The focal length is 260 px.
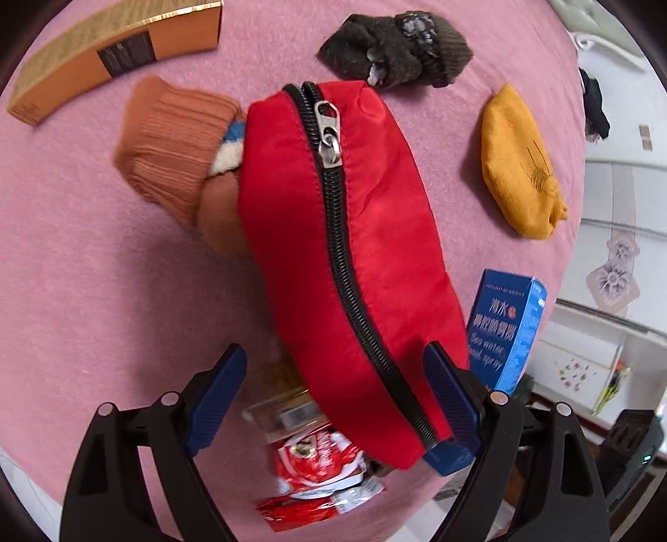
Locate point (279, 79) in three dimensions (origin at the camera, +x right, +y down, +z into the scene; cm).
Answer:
(-2.7, -9.9, 9.7)

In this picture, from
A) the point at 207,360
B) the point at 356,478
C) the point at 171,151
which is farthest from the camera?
the point at 356,478

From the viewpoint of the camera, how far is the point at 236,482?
0.418 feet

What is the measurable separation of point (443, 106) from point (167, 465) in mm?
223

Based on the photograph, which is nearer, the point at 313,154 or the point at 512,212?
the point at 313,154

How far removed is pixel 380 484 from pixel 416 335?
145mm

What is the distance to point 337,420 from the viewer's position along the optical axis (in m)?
0.106

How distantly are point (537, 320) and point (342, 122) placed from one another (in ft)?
0.659

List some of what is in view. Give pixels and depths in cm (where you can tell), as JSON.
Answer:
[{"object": "clear wrapper", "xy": [287, 411]}, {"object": "red pouch", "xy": [346, 250], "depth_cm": 9.1}, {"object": "red wrappers", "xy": [317, 470], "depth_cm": 11.9}, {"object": "orange sock", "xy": [175, 154], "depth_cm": 7.5}, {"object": "orange box", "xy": [112, 54]}]

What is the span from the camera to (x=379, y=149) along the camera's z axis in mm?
89

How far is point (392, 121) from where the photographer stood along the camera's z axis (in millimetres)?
92

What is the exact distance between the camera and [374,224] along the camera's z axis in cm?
9.8

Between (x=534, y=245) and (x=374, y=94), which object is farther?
(x=534, y=245)

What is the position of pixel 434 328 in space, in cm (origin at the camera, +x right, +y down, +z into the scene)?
(5.0, 2.5, 12.1)

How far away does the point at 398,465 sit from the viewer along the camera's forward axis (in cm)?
10.8

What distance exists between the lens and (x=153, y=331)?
0.319ft

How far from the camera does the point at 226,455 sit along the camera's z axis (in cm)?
12.3

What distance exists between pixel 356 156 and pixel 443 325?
9.3 centimetres
